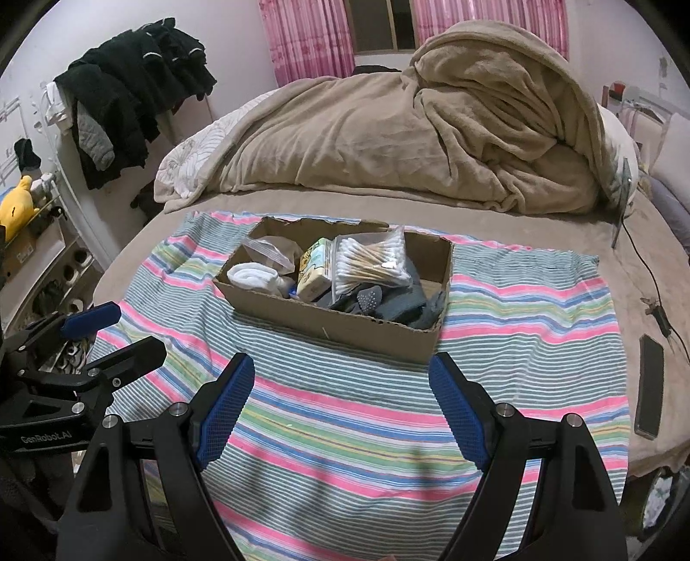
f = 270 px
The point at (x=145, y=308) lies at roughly 35.4 centimetres from the camera.
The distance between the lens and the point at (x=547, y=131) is 34.7 centimetres.
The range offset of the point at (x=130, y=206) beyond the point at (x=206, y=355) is 105.2 centimetres.
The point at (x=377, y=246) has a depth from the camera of 26.7 centimetres.
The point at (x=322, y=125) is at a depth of 50.9 centimetres.
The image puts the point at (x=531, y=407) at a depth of 19.7 centimetres.
